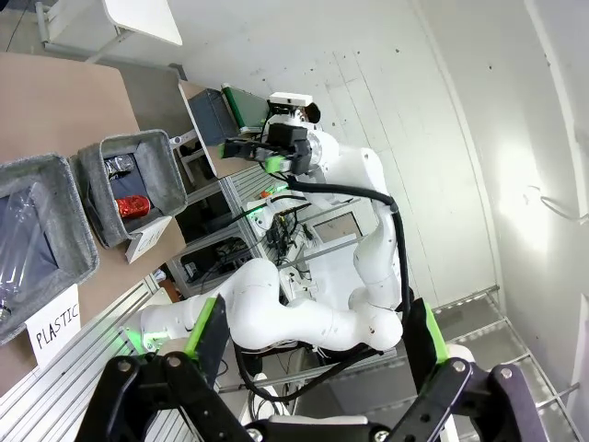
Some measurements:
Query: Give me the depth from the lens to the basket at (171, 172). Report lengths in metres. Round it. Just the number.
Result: 0.8
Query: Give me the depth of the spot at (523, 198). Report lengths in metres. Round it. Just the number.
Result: 2.3
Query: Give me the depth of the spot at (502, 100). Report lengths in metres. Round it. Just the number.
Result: 2.1
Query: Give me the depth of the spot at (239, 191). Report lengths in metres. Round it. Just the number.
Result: 2.0
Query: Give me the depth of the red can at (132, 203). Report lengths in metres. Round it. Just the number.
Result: 0.7
